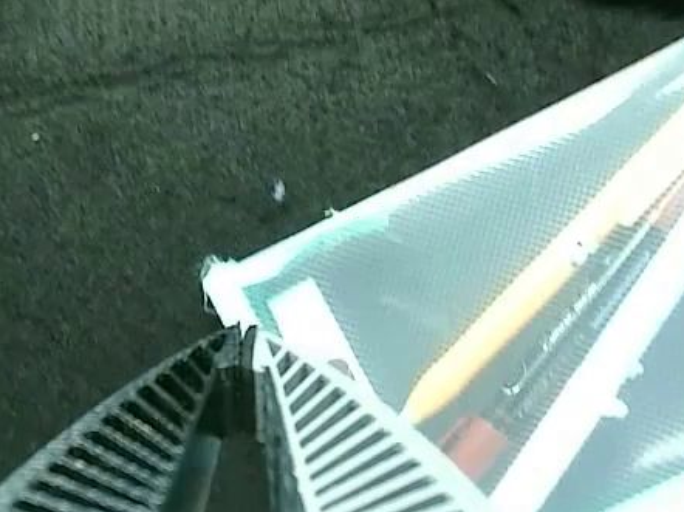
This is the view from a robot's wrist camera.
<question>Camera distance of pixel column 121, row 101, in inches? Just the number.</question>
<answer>8.4</answer>
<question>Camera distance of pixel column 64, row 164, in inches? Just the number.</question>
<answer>8.3</answer>
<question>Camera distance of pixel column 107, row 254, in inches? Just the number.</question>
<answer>8.1</answer>
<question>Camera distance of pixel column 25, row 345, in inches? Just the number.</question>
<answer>8.0</answer>
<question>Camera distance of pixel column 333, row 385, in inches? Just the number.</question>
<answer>4.5</answer>
